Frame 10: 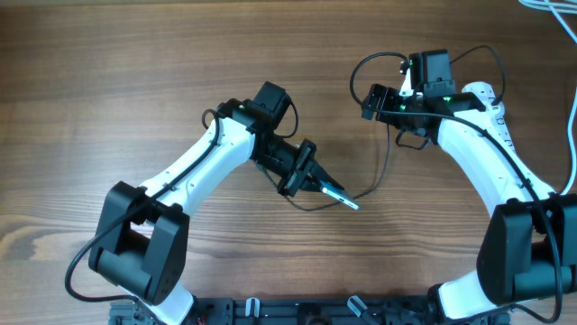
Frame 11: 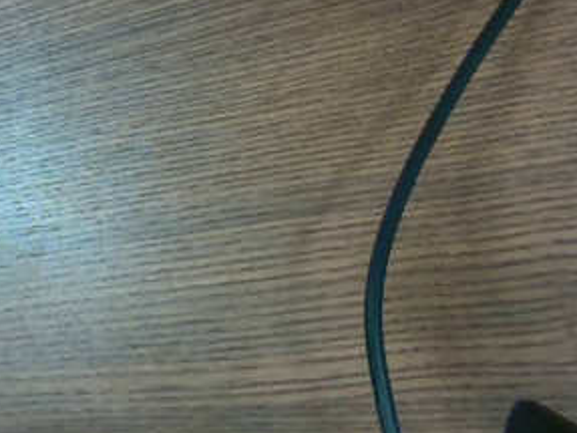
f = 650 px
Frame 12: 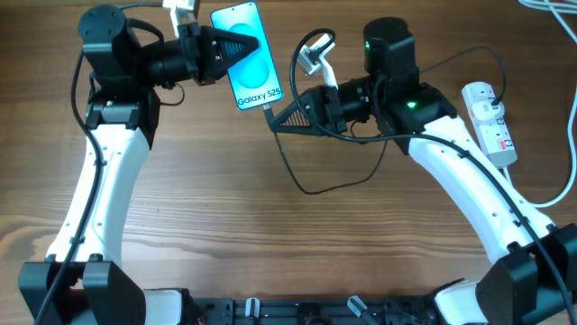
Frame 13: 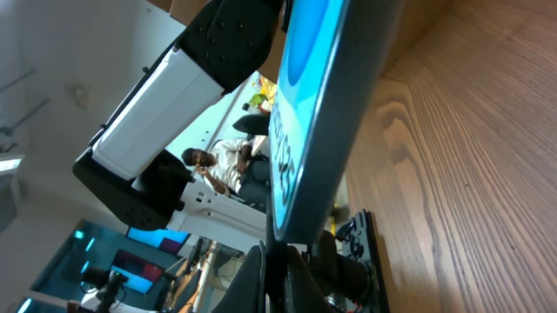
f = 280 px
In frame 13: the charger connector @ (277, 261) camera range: 0.084 meters
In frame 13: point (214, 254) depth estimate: 1.561 meters
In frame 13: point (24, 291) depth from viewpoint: 3.512 meters
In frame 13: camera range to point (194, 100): 0.253 meters
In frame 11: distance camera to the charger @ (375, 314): 0.180 meters
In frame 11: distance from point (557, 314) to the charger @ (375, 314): 0.044 meters
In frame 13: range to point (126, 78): 2.925 meters
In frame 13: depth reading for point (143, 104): 0.264 meters
